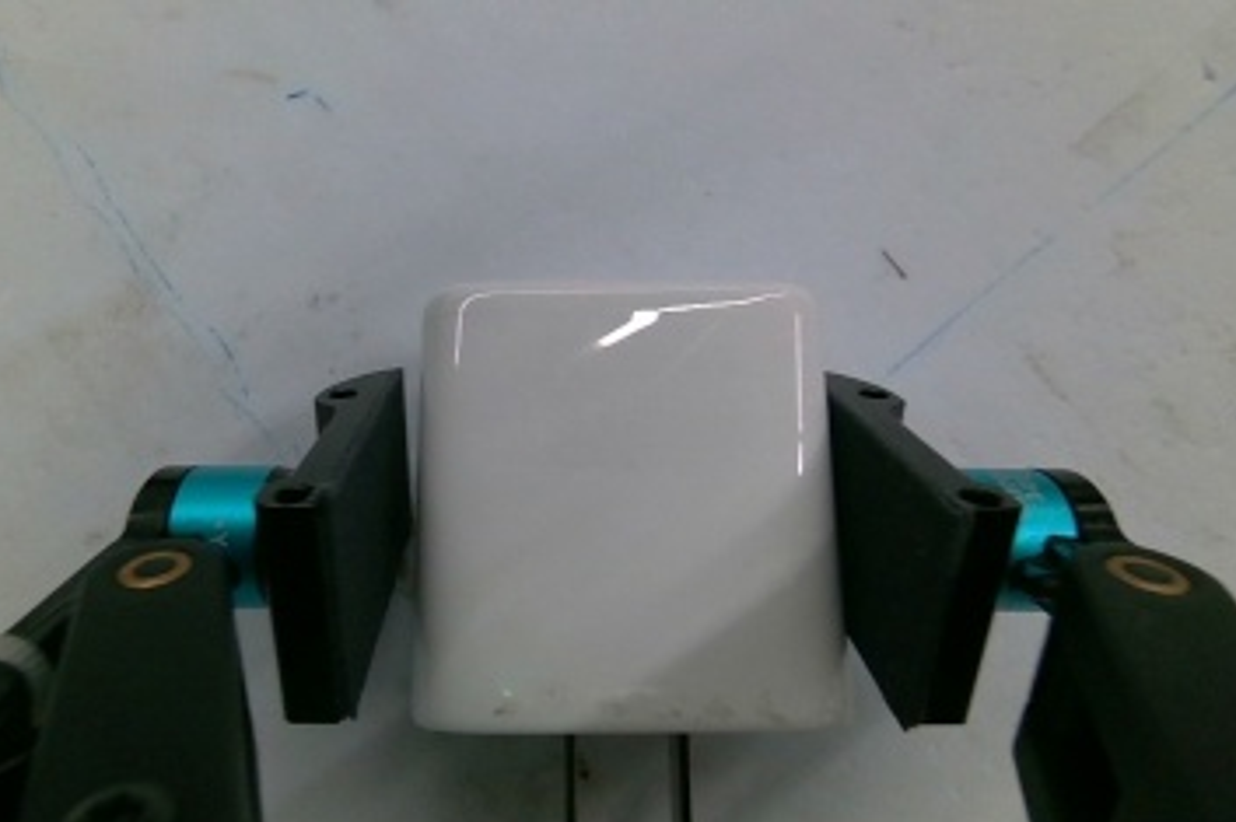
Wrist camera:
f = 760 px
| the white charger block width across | 43mm |
